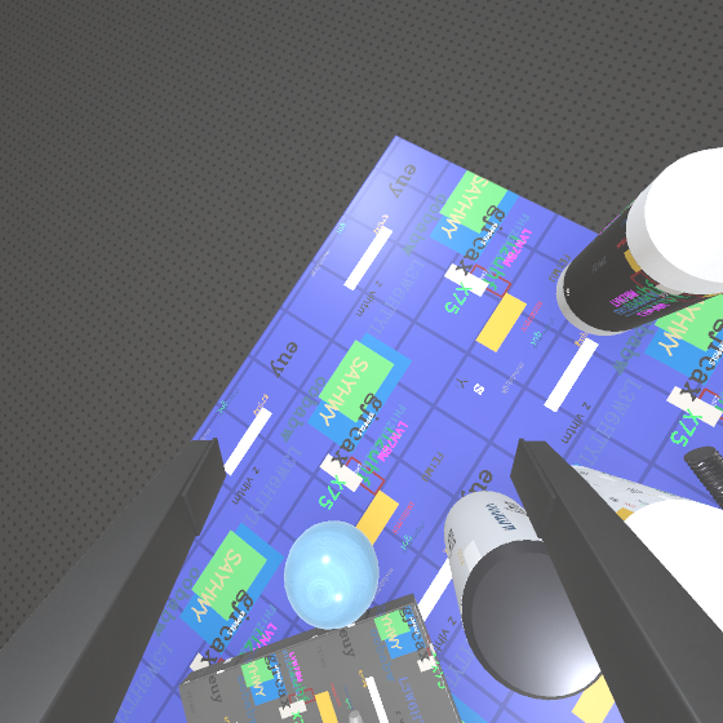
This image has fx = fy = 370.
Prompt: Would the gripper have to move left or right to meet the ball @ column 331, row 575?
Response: Left.

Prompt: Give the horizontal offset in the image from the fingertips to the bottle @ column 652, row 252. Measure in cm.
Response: Right 14.1 cm.

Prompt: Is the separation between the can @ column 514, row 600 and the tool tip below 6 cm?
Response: No.

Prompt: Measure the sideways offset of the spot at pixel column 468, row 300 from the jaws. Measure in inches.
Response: Right 3.3 in.

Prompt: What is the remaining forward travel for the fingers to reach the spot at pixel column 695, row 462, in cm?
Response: 10.0 cm.

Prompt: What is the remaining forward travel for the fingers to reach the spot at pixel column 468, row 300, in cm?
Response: 20.5 cm.

